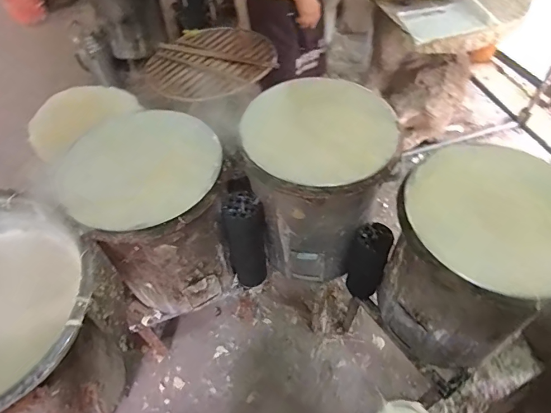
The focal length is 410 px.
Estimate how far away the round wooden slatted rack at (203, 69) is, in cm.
127.4
